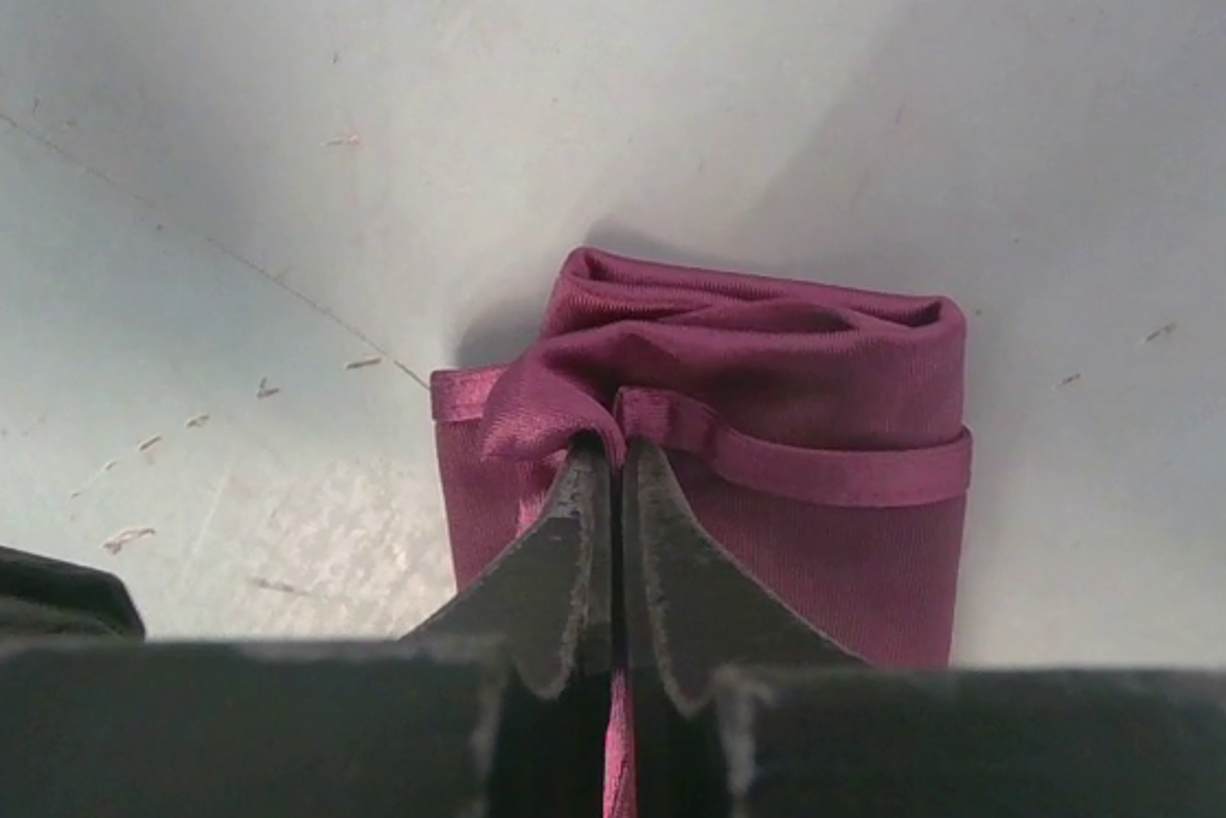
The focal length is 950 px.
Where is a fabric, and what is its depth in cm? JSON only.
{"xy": [786, 380], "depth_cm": 13.9}
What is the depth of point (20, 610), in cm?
12.0
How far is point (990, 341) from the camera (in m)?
0.15
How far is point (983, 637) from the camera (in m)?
0.16
